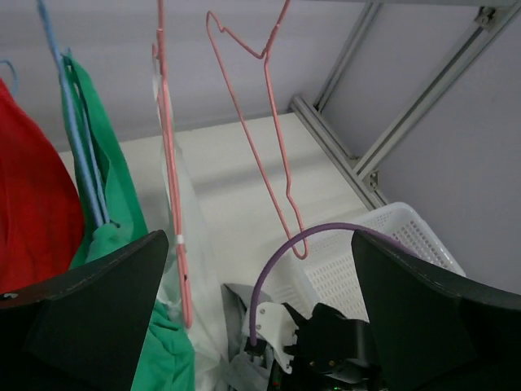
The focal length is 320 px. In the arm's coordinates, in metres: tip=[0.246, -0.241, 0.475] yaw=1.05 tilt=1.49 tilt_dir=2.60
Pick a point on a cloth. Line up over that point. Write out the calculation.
Cloth: at (41, 207)
Going straight down, the gripper lands at: (193, 360)
Offset right in the image ≈ -0.228 m
Offset up in the image ≈ 0.159 m
Image right, in the arm's axes = (cos(yaw), sin(yaw)) = (cos(1.05), sin(1.05)) = (0.498, 0.867)
Image up, in the arm's axes = (-sin(yaw), cos(yaw)) = (-0.867, 0.498)
Move = offset right * image right + offset up * image up = -0.228 * (0.498, 0.867) + 0.159 * (-0.867, 0.498) = (-0.251, -0.118) m
New position = tip + move = (0.246, -0.241) + (-0.251, -0.118) = (-0.005, -0.359) m
Length of the move = sqrt((-0.251)^2 + (-0.118)^2) = 0.277 m
Lined up before the move (within 0.02 m)? 0.277 >= 0.02, so no
